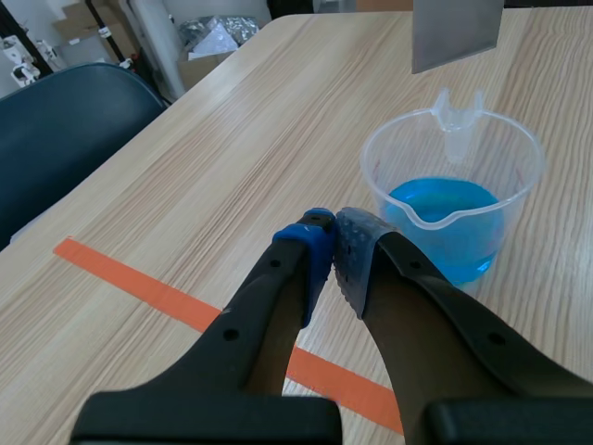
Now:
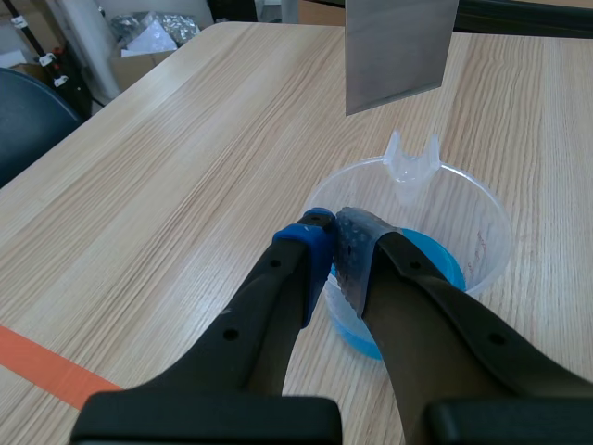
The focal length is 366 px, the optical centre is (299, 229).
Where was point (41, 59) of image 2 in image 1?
[121, 64]
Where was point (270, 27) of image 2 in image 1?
[328, 17]
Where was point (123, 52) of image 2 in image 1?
[190, 54]
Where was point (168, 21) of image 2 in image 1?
[230, 24]
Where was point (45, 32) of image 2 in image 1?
[124, 41]
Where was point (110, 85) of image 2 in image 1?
[177, 86]
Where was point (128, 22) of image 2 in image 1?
[194, 27]
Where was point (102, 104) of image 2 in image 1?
[170, 102]
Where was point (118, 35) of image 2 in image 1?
[185, 40]
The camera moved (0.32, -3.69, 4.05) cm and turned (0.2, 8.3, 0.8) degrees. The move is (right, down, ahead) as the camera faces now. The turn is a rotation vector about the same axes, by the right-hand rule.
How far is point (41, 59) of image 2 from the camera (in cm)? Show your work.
Same point in image 1: (121, 64)
Lens distortion: small
With the camera's turn undone = (121, 64) rotated by (-0.2, -8.3, -0.8) degrees = (48, 54)
Parallax in x = 48 − 41 = 7 px, too small to triangulate
Estimated depth ≈ 168.9 cm
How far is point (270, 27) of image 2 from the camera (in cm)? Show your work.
Same point in image 1: (328, 17)
Lens distortion: small
With the camera's turn undone = (328, 17) rotated by (-0.2, -8.3, -0.8) degrees = (272, 19)
Parallax in y = 19 − 27 = -8 px, too small to triangulate
Estimated depth ≈ 56.1 cm
